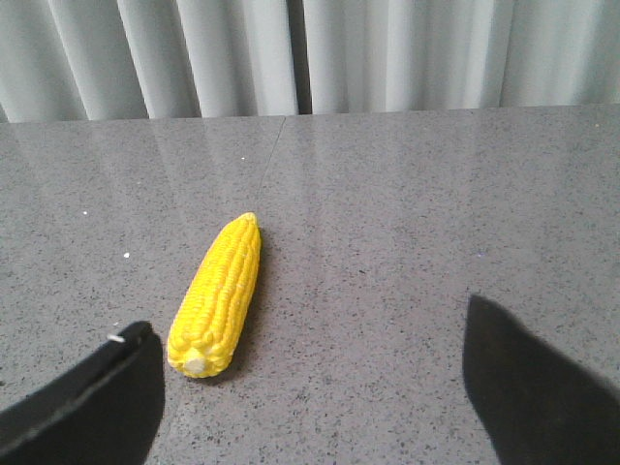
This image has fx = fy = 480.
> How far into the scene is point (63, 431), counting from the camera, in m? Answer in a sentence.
Point (63, 431) appears at a camera distance of 0.07 m.
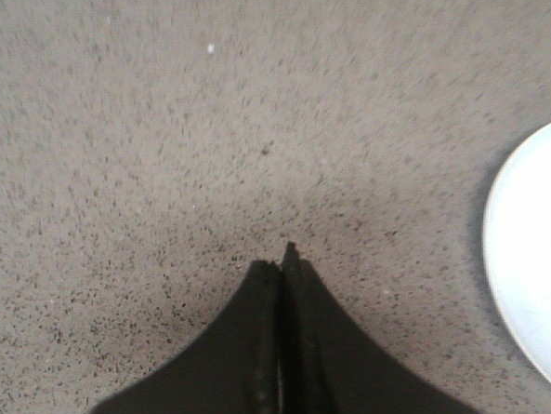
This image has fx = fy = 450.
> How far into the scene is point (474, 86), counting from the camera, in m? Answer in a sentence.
Point (474, 86) appears at a camera distance of 0.30 m.
